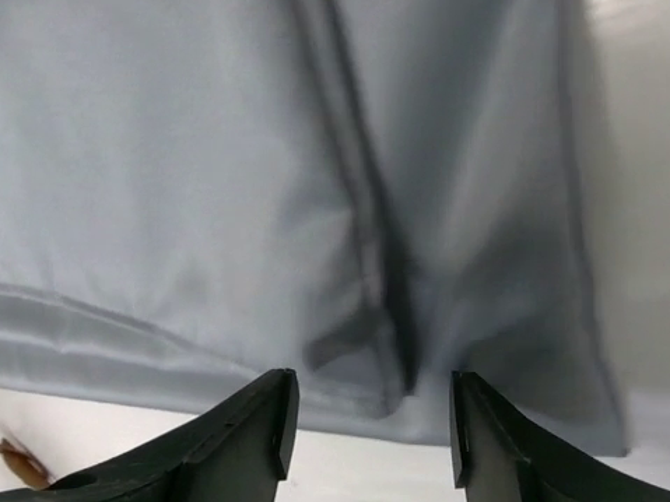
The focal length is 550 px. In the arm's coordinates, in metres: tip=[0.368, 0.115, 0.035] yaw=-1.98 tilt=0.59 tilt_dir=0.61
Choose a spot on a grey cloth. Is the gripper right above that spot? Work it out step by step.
Grey cloth: pixel (204, 185)
Going straight down, the gripper lands at: (398, 354)
Error right in the picture ≈ -0.066 m
Error up in the picture ≈ 0.040 m
Picture right, in the arm's axes = (cos(yaw), sin(yaw)) = (cos(-1.98), sin(-1.98)) = (-0.398, -0.917)
Picture up, in the arm's axes = (-sin(yaw), cos(yaw)) = (0.917, -0.398)
Move = error right · picture right + error up · picture up = -0.066 · (-0.398, -0.917) + 0.040 · (0.917, -0.398) = (0.063, 0.045) m
Goal = tip + move = (0.368, 0.115) + (0.063, 0.045) = (0.431, 0.160) m
Length of the move = √(0.063² + 0.045²) = 0.077 m
Lined up (within 0.02 m)? 0.077 ≥ 0.02, so no
